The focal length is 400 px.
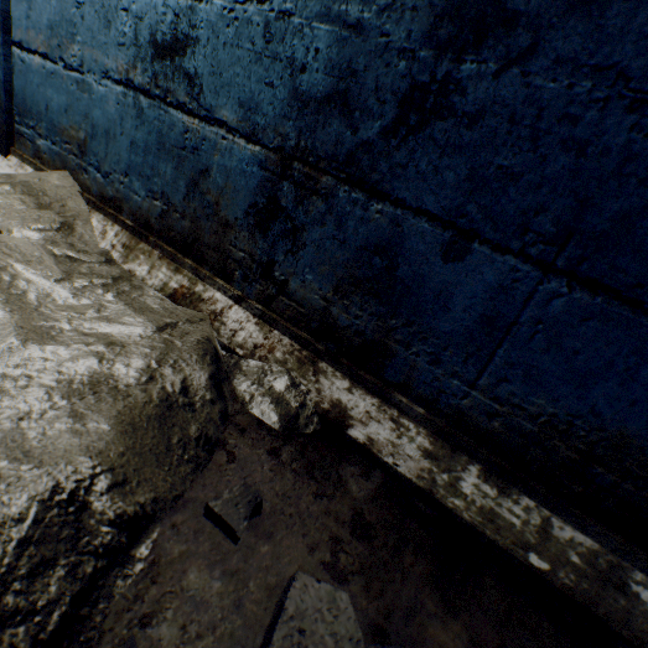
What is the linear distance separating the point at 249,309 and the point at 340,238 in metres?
0.39

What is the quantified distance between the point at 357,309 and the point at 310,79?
1.96 ft

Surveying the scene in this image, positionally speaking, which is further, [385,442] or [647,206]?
[385,442]

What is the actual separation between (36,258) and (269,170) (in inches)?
31.1

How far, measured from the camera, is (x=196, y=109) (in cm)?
120

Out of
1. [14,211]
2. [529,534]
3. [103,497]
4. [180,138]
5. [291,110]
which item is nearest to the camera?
[103,497]

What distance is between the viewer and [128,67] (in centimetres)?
131

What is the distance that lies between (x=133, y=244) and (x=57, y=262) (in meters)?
0.28

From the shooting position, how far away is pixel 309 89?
3.29 ft

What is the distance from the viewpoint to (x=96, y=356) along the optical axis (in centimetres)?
91

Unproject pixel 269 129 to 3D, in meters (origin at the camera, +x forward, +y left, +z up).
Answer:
(1.09, 0.15, 0.54)

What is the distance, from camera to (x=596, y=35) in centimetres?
72

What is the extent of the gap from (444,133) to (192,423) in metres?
0.85

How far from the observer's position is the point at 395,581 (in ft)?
2.66

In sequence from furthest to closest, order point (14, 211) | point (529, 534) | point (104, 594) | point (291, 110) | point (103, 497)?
point (14, 211)
point (291, 110)
point (529, 534)
point (103, 497)
point (104, 594)

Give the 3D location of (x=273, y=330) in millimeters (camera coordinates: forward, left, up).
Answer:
(1228, 162, -18)

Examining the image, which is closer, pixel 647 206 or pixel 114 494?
pixel 114 494

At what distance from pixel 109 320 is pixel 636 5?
132 cm

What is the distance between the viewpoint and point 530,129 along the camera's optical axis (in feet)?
2.61

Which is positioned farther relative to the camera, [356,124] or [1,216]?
[1,216]

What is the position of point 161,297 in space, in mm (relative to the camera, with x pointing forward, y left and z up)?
(1345, 569, 92)

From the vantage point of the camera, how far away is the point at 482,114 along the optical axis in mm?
829

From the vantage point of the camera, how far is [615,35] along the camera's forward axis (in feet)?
2.31
